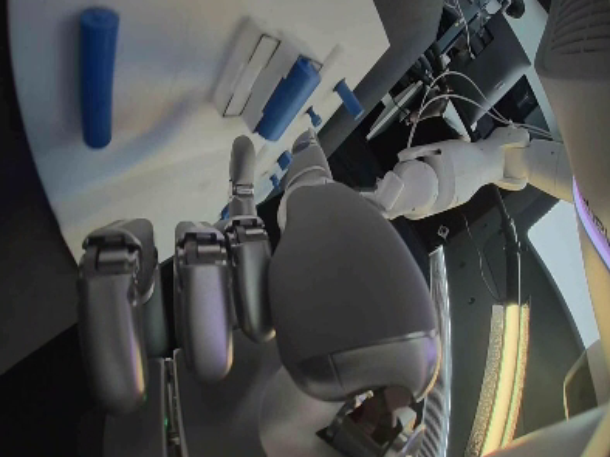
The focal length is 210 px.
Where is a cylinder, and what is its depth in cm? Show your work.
Pixel: (288, 98)
Edge pixels: (260, 136), (313, 63)
Size in pixels = sqrt((313 - 260)^2 + (136 - 63)^2) = 90 px
True size ≈ 6.1 cm
Depth = focal length * true size / size in pixels = 210 * 6.1 / 90 = 14.2 cm
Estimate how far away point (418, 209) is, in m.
0.320
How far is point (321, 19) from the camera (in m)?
0.134
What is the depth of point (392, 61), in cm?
35.2
